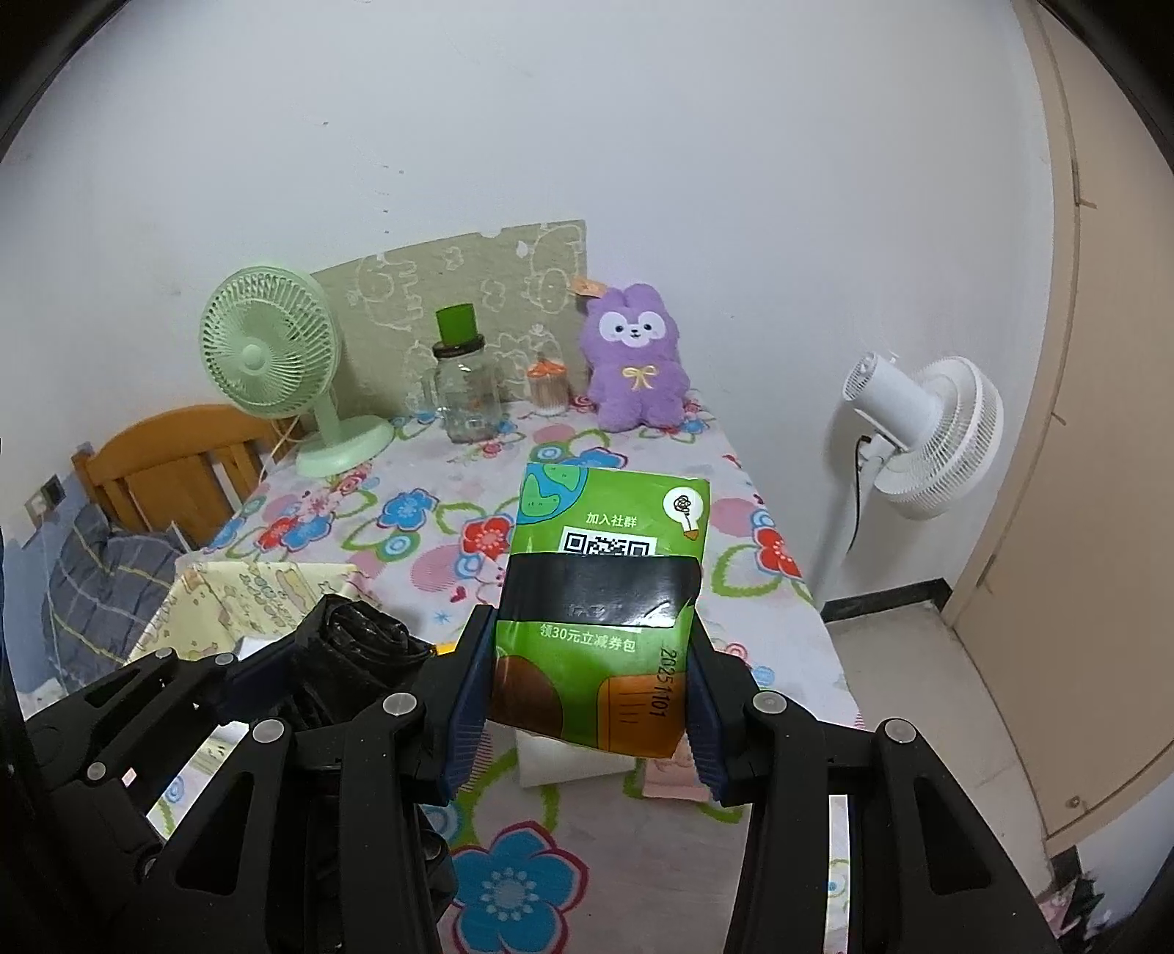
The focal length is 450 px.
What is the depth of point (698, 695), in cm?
8.6
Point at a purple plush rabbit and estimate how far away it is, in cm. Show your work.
Position in the image: (629, 332)
Opposite edges: (590, 365), (677, 351)
Apparent span = √((677 - 590)² + (365 - 351)²) = 88 px
Actual span ≈ 12.3 cm
Depth = focal length · actual span / apparent span = 450 · 12.3 / 88 = 62.9 cm
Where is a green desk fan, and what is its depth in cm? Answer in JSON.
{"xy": [271, 346], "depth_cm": 43.5}
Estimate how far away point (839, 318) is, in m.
0.66
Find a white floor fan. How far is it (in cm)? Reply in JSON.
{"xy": [935, 439], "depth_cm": 53.4}
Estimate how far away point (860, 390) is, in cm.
58.2
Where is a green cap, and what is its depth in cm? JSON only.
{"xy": [458, 323], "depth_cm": 54.1}
